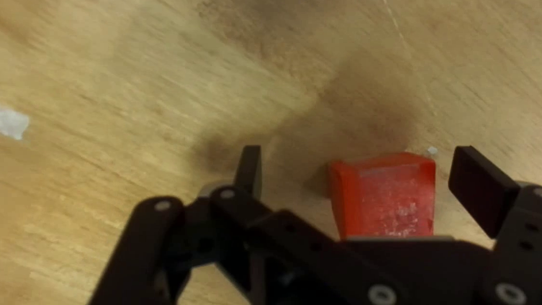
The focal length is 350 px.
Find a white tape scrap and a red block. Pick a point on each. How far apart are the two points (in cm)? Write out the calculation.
White tape scrap: pixel (5, 119), depth ≈ 15.8 cm
Red block: pixel (386, 194), depth ≈ 15.0 cm
Difference in the image plane ≈ 17.1 cm
Depth difference = 15.8 - 15.0 = 0.8 cm
Straight-line distance = √(difference in the image plane² + depth difference²) = √(17.1² + 0.8²) = 17.1 cm
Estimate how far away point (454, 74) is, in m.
0.165
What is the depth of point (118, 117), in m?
0.161
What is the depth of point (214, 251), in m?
0.115
